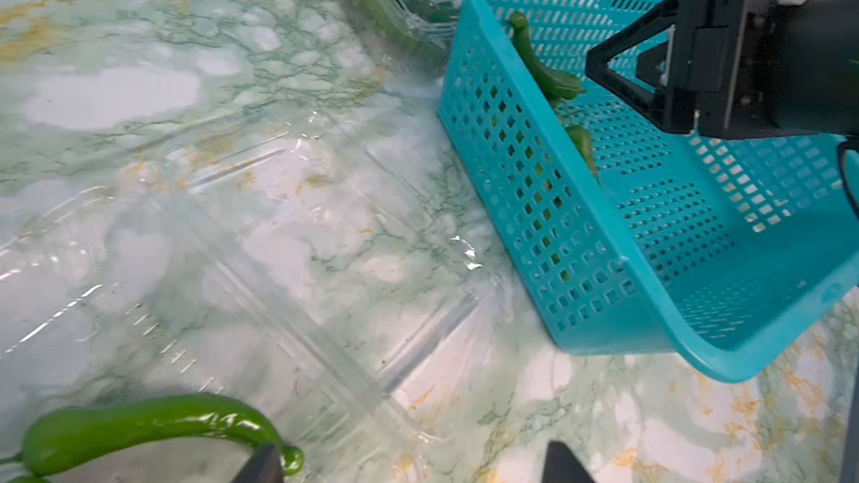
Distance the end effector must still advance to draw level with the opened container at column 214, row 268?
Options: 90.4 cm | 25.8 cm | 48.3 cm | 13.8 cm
13.8 cm
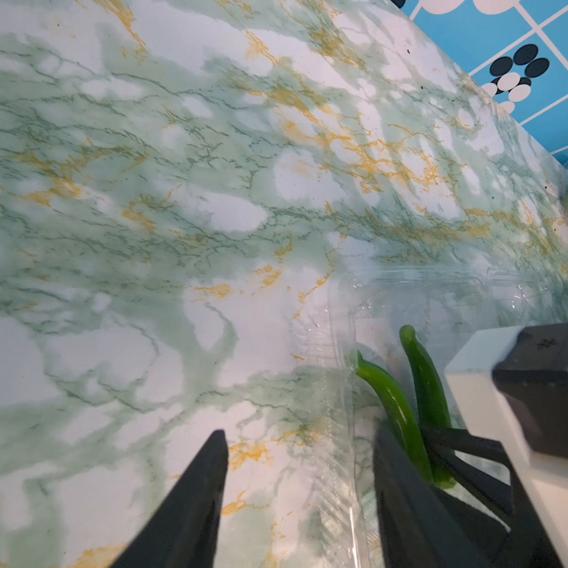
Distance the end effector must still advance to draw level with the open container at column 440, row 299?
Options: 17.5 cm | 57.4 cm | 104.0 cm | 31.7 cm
17.5 cm
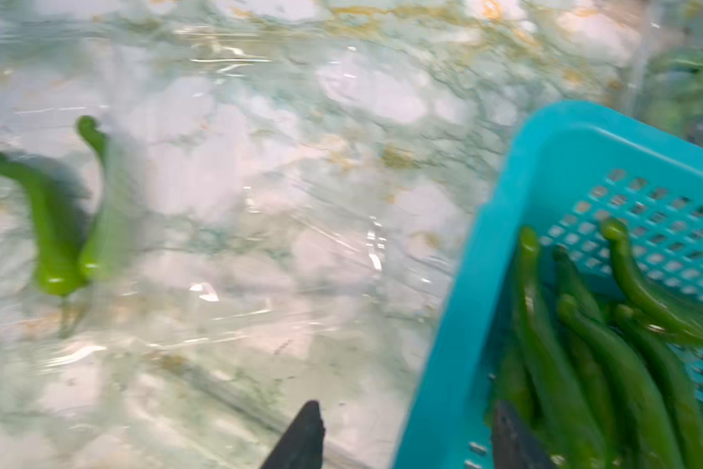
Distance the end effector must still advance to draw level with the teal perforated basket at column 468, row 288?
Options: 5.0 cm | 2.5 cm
5.0 cm
